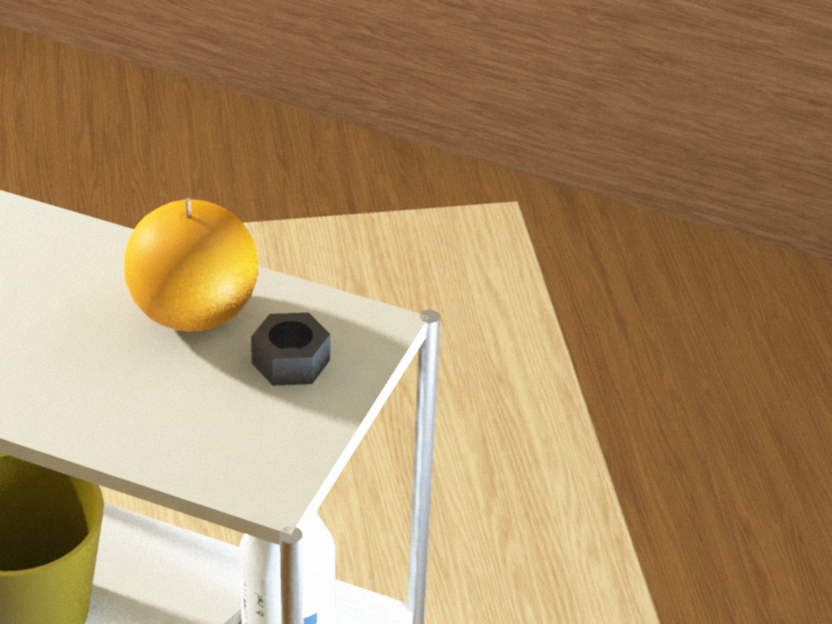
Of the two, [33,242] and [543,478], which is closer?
[33,242]

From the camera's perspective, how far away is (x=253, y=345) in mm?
956

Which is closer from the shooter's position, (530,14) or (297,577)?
(297,577)

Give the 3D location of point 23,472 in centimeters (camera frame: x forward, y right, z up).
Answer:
(110.8, -21.2, -8.7)

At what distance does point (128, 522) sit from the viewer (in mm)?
1175

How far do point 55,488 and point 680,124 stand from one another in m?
2.33

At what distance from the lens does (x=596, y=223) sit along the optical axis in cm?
341.1

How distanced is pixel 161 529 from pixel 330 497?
0.63 metres

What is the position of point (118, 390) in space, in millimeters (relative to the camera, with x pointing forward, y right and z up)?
(949, -138, -36)

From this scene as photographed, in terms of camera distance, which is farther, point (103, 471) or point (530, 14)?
point (530, 14)

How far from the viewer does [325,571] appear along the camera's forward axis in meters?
1.03

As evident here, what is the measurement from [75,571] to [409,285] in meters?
0.98

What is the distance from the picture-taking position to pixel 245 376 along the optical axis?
95.9cm

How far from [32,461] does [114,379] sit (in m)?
0.06

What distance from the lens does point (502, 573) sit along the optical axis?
173.4 cm

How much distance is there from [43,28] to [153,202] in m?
0.55

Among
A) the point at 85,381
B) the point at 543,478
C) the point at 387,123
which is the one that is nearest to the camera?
the point at 85,381

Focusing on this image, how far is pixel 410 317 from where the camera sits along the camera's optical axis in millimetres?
995

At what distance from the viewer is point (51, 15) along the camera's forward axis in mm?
3742

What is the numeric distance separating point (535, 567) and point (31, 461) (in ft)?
2.87

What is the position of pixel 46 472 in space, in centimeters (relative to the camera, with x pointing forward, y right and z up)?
(110.7, -19.9, -8.7)

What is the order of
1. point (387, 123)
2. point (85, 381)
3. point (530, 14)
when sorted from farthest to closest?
point (387, 123) > point (530, 14) > point (85, 381)

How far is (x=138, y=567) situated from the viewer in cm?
114.9
